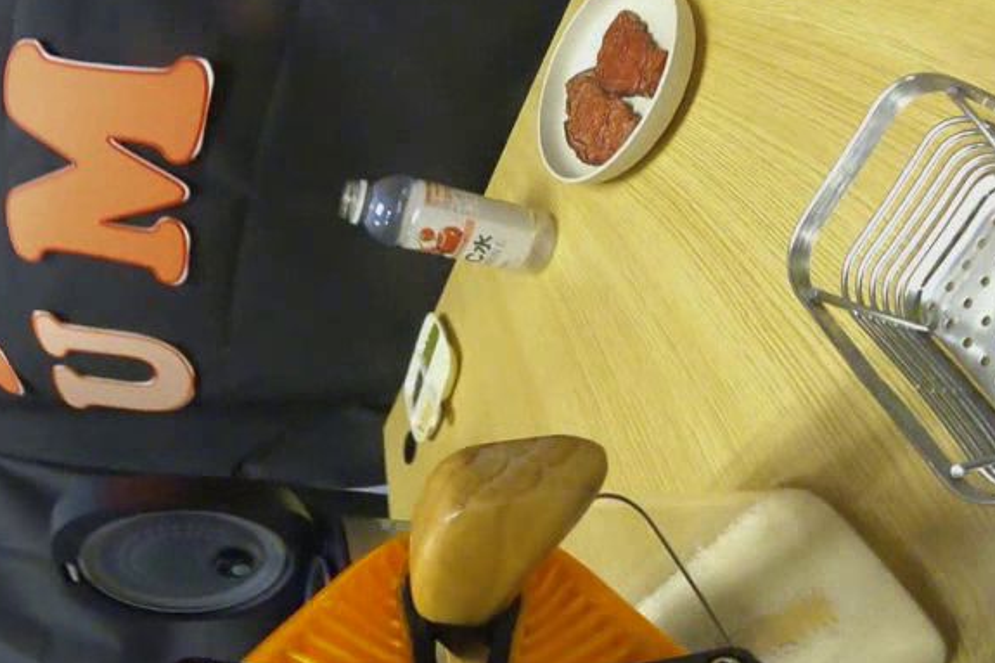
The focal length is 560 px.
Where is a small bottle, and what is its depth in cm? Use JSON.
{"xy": [431, 218], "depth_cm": 44.5}
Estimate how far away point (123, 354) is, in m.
0.830
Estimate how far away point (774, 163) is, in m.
0.258
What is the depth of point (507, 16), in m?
0.579
